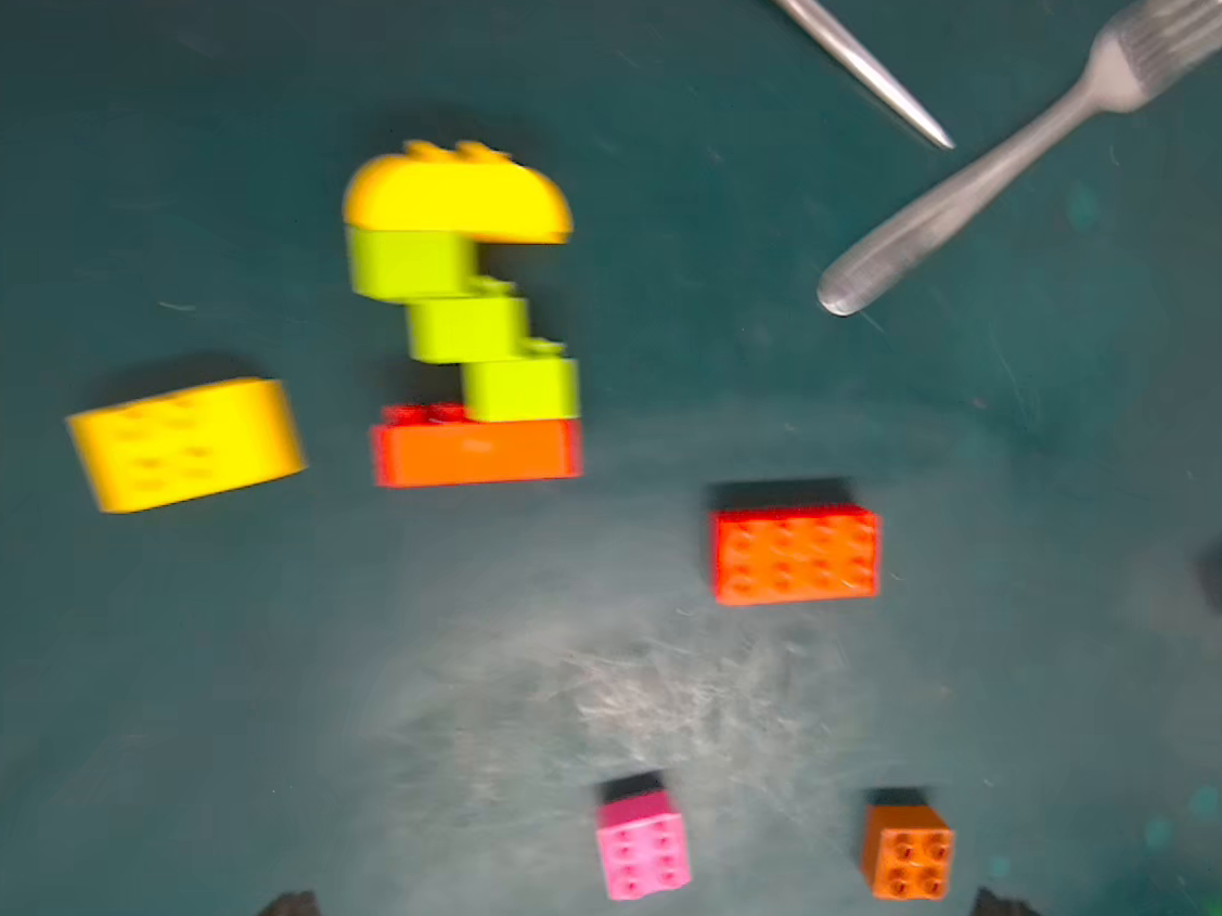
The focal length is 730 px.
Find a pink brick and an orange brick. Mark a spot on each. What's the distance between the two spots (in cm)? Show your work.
Pink brick: pixel (642, 841), depth ≈ 30.3 cm
Orange brick: pixel (908, 850), depth ≈ 32.3 cm
Difference in the image plane ≈ 11.8 cm
Depth difference = 32.3 − 30.3 = 2.0 cm
Straight-line distance = √(difference in the image plane² + depth difference²) = √(11.8² + 2.0²) = 12.0 cm
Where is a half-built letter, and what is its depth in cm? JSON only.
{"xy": [461, 318], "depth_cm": 24.2}
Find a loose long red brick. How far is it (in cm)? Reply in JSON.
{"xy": [794, 554], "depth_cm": 28.9}
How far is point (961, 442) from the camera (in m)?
0.311
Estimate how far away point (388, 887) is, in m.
0.310
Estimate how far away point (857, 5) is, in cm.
27.2
